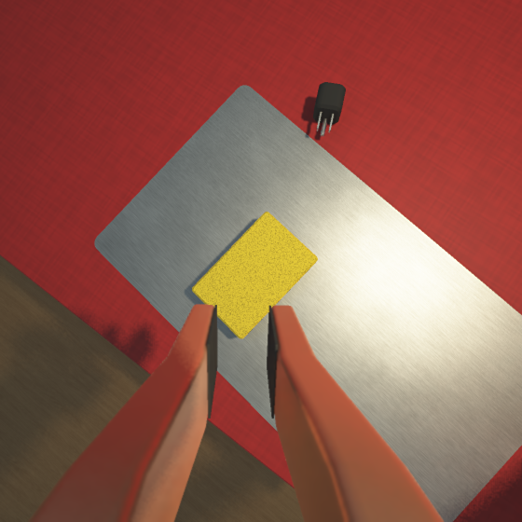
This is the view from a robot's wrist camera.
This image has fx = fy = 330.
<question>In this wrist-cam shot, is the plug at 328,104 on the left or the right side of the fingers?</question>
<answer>Right</answer>
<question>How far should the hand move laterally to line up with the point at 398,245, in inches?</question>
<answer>6.4 inches right</answer>
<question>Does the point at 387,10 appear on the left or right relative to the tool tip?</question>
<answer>Right</answer>
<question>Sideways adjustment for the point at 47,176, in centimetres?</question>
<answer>23.4 centimetres left</answer>
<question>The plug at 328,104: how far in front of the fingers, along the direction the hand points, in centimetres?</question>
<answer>26.5 centimetres</answer>
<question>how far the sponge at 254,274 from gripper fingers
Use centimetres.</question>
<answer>21.4 centimetres</answer>
